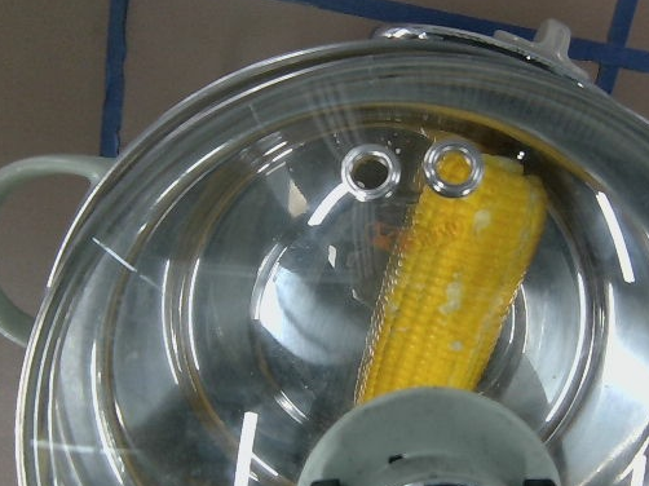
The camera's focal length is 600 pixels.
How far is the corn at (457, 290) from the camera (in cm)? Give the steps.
Real span: about 5.2 cm
Endpoints: (389, 261), (506, 312)
Span in the image = sqrt((506 - 389)^2 + (312 - 261)^2) = 128 px
Depth = focal length * real span / span in the image = 600 * 5.2 / 128 = 24.4 cm
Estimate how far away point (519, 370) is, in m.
0.292
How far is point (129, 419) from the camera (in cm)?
21.8
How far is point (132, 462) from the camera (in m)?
0.217
